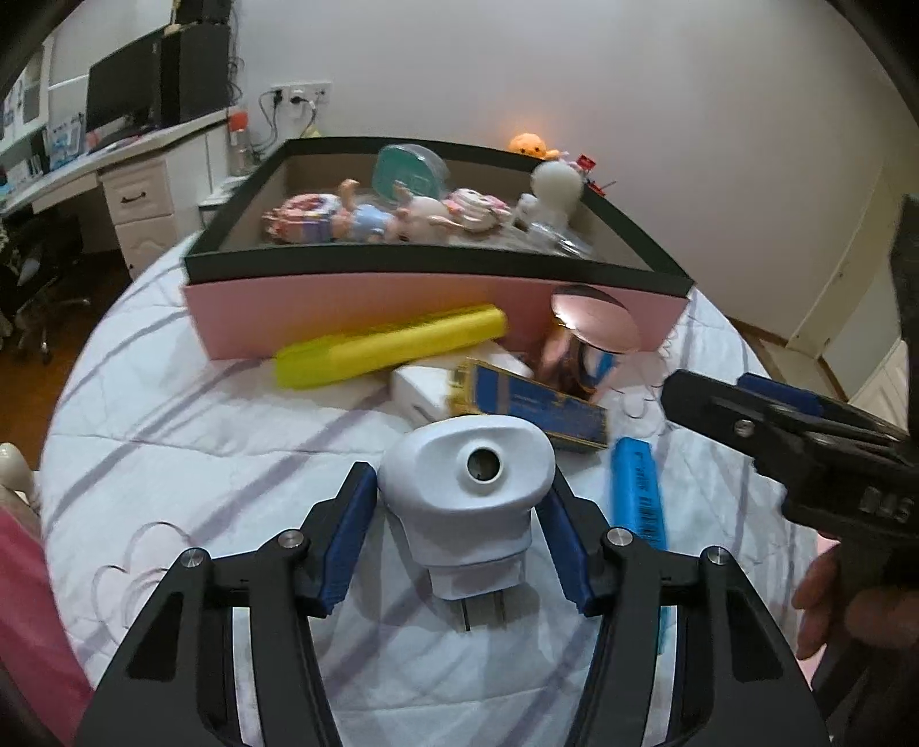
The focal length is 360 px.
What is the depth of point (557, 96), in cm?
97.4
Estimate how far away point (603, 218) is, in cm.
25.7
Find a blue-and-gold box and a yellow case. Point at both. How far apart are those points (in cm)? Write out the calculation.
Blue-and-gold box: pixel (535, 403), depth ≈ 13.1 cm
Yellow case: pixel (391, 345), depth ≈ 14.1 cm
Offset across the image ≈ 6.0 cm
Depth offset = 14.1 − 13.1 = 1.0 cm
Straight-line distance = √(offset across the image² + depth offset²) = √(6.0² + 1.0²) = 6.1 cm
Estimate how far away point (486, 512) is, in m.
0.09
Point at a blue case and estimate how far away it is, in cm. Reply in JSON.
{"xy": [638, 497], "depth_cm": 12.7}
